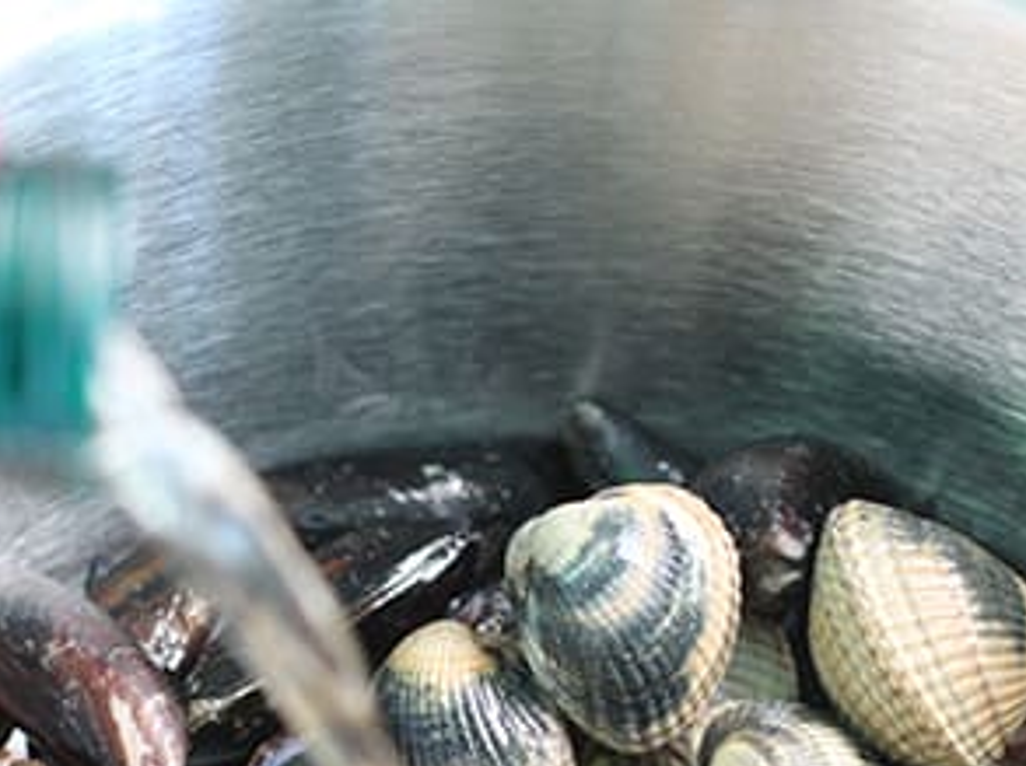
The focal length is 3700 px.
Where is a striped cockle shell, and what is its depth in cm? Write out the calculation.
Position in the image: (926, 638)
Edges: (835, 512), (1003, 750)
Span in the image = sqrt((1003 - 835)^2 + (750 - 512)^2) = 291 px
Physical span: about 3.7 cm
Distance from the camera = focal length * physical span / span in the image = 3700 * 3.7 / 291 = 47.0 cm
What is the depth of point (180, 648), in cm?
48.2
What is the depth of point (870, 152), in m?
0.481
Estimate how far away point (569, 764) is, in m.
0.462
